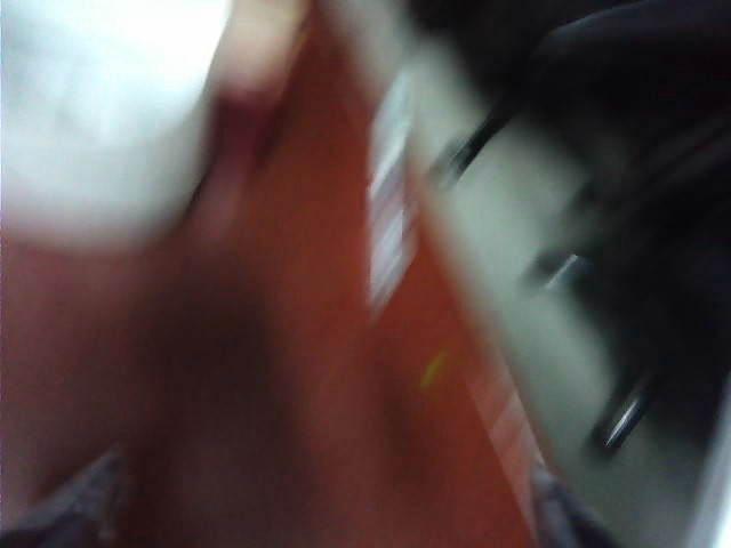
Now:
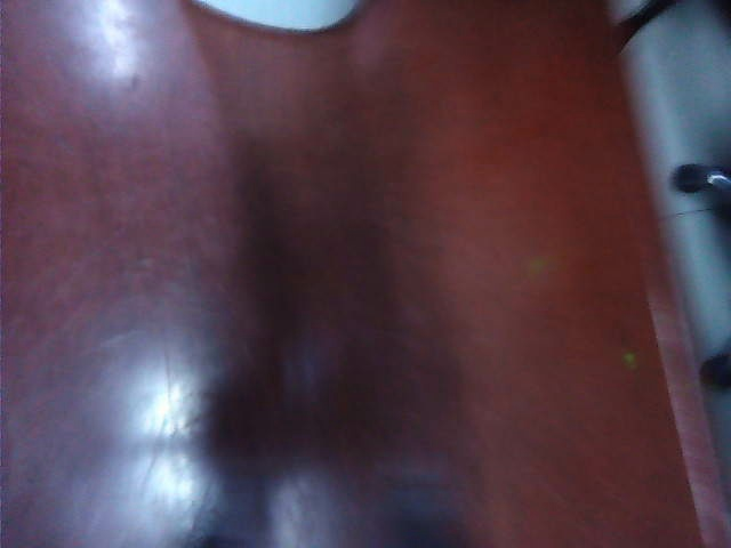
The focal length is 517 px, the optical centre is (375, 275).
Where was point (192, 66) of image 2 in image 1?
[28, 270]
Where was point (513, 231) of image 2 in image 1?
[364, 390]
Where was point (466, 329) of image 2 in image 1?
[328, 497]
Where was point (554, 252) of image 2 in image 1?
[404, 405]
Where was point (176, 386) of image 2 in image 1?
out of view
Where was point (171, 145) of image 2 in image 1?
[4, 353]
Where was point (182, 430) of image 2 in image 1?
out of view
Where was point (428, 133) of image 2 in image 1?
[277, 308]
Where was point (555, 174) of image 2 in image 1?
[397, 331]
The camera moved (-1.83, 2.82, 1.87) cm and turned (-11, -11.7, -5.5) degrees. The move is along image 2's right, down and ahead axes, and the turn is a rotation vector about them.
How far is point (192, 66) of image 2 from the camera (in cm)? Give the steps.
Same point in image 1: (28, 270)
Lens distortion: small
Without the rotation = (28, 270) rotated by (11, 11.7, 5.5) degrees = (164, 149)
Shift in y = 149 − 66 = 83 px
Pixels from centre = 149 − 275 = -126 px
Depth = (focal length × move down − pixels from centre × move ahead) / shift = (517 × 2.82 − (-126) × 1.87) / 83 = (1457.94 − (-235.62)) / 83 = 1693.56 / 83 = 20.4 cm
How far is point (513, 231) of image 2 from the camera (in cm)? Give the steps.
Same point in image 1: (364, 390)
Lens distortion: small
Without the rotation = (364, 390) rotated by (11, 11.7, 5.5) degrees = (464, 293)
Shift in y = 293 − 231 = 62 px
Pixels from centre = 293 − 275 = 18 px
Depth = (focal length × move down − pixels from centre × move ahead) / shift = (517 × 2.82 − 18 × 1.87) / 62 = (1457.94 − 33.66) / 62 = 1424.28 / 62 = 23.0 cm
